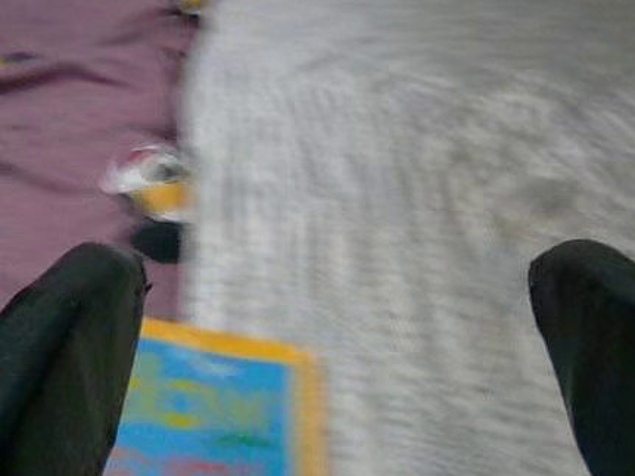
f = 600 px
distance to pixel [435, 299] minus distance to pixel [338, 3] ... -47.6 cm
